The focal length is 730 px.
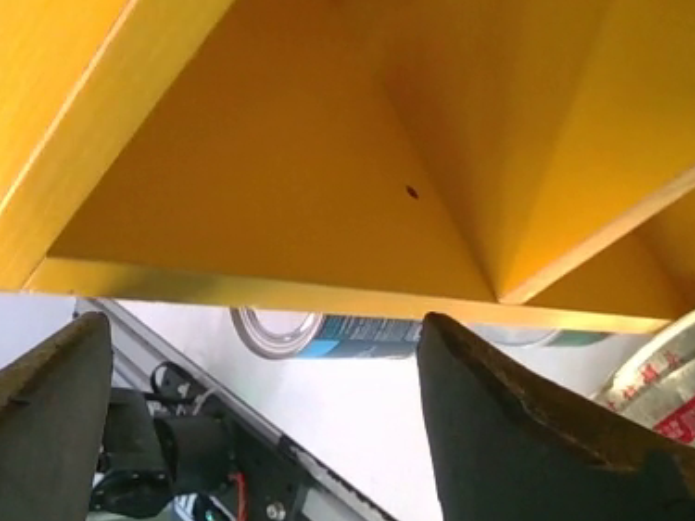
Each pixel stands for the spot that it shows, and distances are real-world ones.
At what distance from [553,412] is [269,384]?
1.618ft

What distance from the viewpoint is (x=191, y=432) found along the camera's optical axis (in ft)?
1.82

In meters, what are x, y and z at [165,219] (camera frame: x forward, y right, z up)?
(0.147, -0.038, 0.008)

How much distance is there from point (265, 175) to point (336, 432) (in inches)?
14.54

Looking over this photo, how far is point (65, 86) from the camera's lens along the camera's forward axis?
0.312ft

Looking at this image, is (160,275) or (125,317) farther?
(125,317)

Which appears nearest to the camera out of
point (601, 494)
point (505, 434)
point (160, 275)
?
point (601, 494)

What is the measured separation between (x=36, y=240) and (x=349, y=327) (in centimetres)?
30.3

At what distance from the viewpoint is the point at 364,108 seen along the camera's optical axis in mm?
248

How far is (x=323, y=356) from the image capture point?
0.42 m

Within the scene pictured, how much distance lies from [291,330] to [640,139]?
24.1 cm

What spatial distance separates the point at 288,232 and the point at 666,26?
0.385ft

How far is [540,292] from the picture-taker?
0.26 meters

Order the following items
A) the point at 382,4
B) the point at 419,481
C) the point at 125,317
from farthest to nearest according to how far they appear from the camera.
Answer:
the point at 125,317 > the point at 419,481 > the point at 382,4

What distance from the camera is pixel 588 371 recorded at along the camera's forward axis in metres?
0.40

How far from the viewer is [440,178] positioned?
24.8cm

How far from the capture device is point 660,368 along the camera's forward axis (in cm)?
34.2

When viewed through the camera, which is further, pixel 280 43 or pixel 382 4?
pixel 382 4

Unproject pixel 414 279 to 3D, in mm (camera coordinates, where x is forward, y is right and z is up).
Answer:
(202, 18, -5)

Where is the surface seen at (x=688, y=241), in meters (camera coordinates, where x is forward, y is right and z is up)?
(0.365, 0.163, 0.009)

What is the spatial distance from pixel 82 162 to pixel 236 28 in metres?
0.13

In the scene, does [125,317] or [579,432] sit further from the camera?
[125,317]

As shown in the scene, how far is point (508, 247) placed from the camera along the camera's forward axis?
8.96 inches
